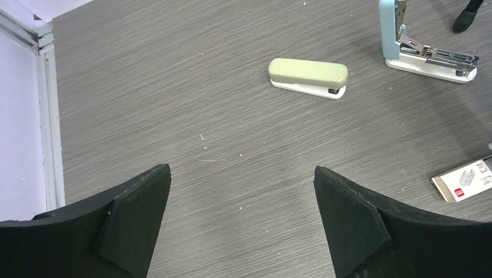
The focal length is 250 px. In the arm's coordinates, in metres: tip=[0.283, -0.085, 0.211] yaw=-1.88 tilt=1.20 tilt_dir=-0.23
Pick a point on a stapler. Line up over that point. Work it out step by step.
Stapler: at (317, 78)
Going straight down, the gripper lands at: (273, 199)
Gap right in the image ≈ 0.067 m
Gap up in the image ≈ 0.143 m
Image right, in the arm's axes = (cos(yaw), sin(yaw)) = (cos(-1.88), sin(-1.88)) = (-0.304, -0.953)
Image up, in the arm's axes = (-sin(yaw), cos(yaw)) = (0.953, -0.304)
Move = gap right × image right + gap up × image up = 0.067 × (-0.304, -0.953) + 0.143 × (0.953, -0.304) = (0.116, -0.107) m
Target = tip + move = (0.283, -0.085) + (0.116, -0.107) = (0.399, -0.192) m
Distance to move = √(0.116² + (-0.107)²) = 0.158 m
Lined up before the move (within 0.02 m)? 0.158 ≥ 0.02, so no
